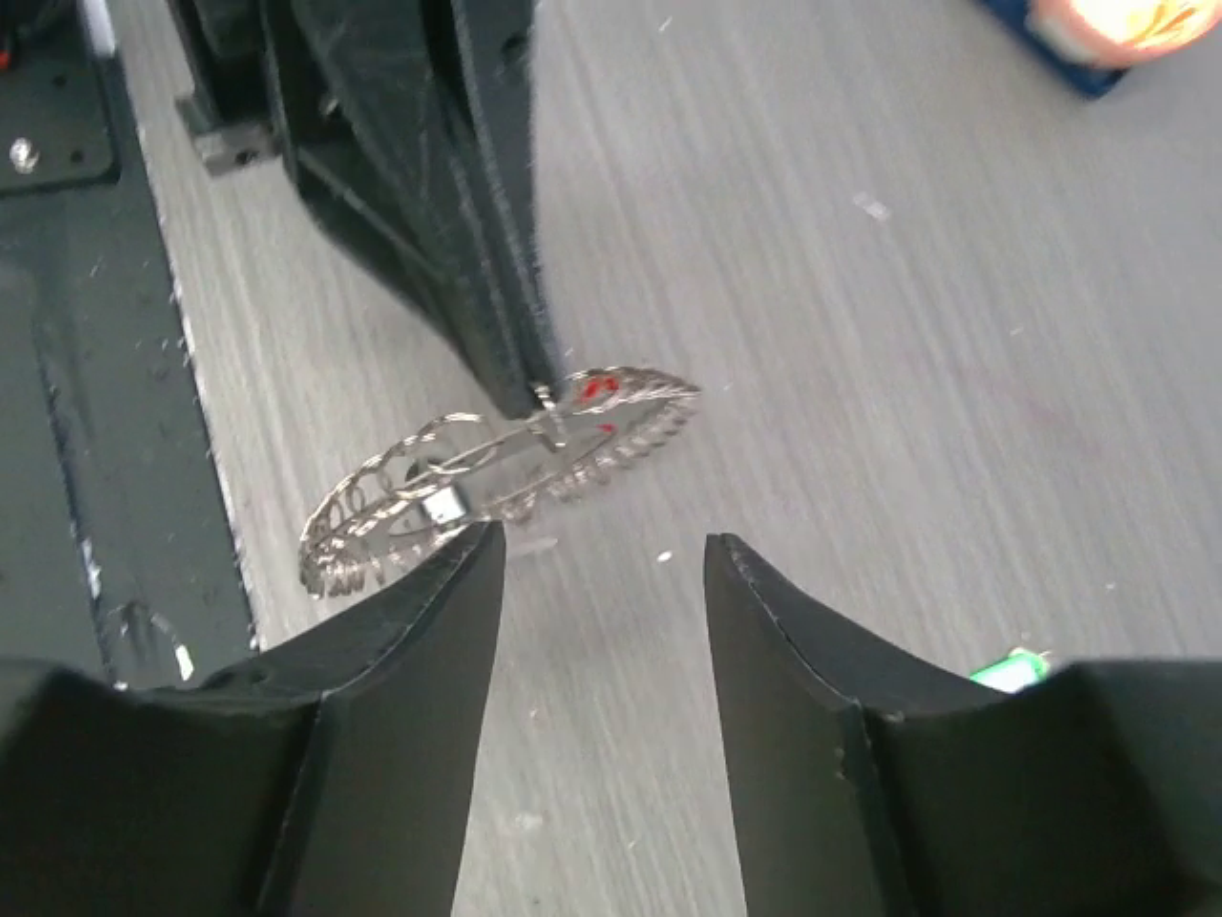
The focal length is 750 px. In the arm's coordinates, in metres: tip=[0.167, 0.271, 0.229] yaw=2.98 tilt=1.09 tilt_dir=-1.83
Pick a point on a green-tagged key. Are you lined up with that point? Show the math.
Green-tagged key: at (1012, 667)
Where the gripper would land if it went straight down: (523, 587)
Gap right in the picture ≈ 0.258 m
Gap up in the picture ≈ -0.040 m
Picture right, in the arm's axes = (cos(yaw), sin(yaw)) = (cos(2.98), sin(2.98)) = (-0.987, 0.161)
Picture up, in the arm's axes = (-sin(yaw), cos(yaw)) = (-0.161, -0.987)
Move = gap right · picture right + gap up · picture up = 0.258 · (-0.987, 0.161) + (-0.040) · (-0.161, -0.987) = (-0.248, 0.081) m
New position = tip + move = (0.167, 0.271) + (-0.248, 0.081) = (-0.081, 0.352) m
Distance to move = √((-0.248)² + 0.081²) = 0.261 m
Lined up (within 0.02 m)? 0.261 ≥ 0.02, so no
